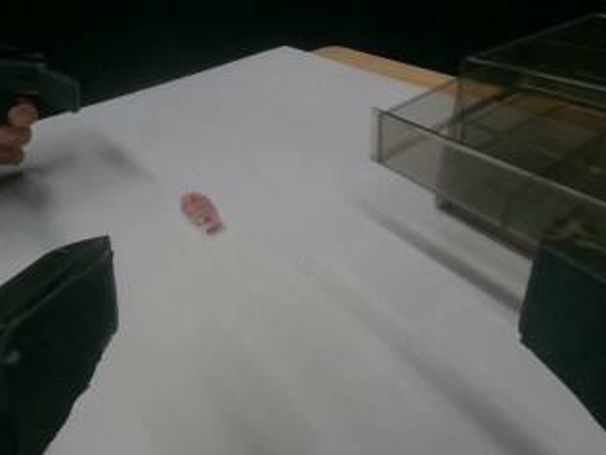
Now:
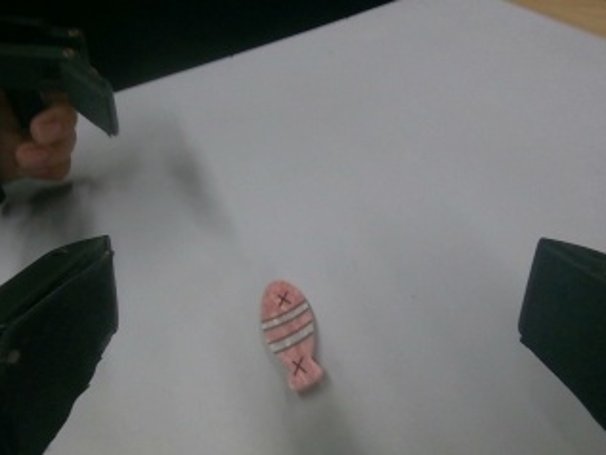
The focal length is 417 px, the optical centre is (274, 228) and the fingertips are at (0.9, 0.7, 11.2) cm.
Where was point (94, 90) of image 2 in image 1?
[65, 83]
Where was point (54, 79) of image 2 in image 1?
[28, 81]
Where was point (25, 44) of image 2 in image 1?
[8, 58]
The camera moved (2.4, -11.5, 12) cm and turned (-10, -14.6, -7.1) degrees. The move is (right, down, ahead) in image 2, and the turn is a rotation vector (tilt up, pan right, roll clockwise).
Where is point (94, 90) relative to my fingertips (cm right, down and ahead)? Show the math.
Match in image 1: (65, 83)
Lens distortion: small
With the camera's turn undone = (65, 83) rotated by (10, 14.6, 7.1) degrees = (197, -7)
Disparity in x = 197 − 94 = 103 px
Pixels from centre = 197 − 274 = -77 px
Depth = (focal length × move right − pixels from centre × move ahead) ÷ disparity = (417 × 2.4 − (-77) × 12) ÷ 103 = (1000.8 − (-924)) ÷ 103 = 1924.8 ÷ 103 = 18.7 cm
Right of the camera = (x − centre x) × depth ÷ focal length = (94 − 274) × 18.7 ÷ 417 = -8.1 cm
Down from the camera = (y − centre y) × depth ÷ focal length = (90 − 228) × 18.7 ÷ 417 = -6.2 cm
From the fingertips = (right, down, depth) − fingertips = (-8.1, -6.2, 18.7) − (0.9, 0.7, 11.2) = (-9.0, -6.9, 7.5) cm
Between the fingers? no
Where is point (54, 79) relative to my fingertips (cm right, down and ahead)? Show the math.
Match in image 1: (28, 81)
Lens distortion: small
With the camera's turn undone = (28, 81) rotated by (10, 14.6, 7.1) degrees = (164, -9)
Disparity in x = 164 − 54 = 110 px
Pixels from centre = 164 − 274 = -110 px
Depth = (focal length × move right − pixels from centre × move ahead) ÷ disparity = (417 × 2.4 − (-110) × 12) ÷ 110 = (1000.8 − (-1320)) ÷ 110 = 2320.8 ÷ 110 = 21.1 cm
Right of the camera = (x − centre x) × depth ÷ focal length = (54 − 274) × 21.1 ÷ 417 = -11.1 cm
Down from the camera = (y − centre y) × depth ÷ focal length = (79 − 228) × 21.1 ÷ 417 = -7.5 cm
From the fingertips = (right, down, depth) − fingertips = (-11.1, -7.5, 21.1) − (0.9, 0.7, 11.2) = (-12.0, -8.2, 9.9) cm
Between the fingers? no
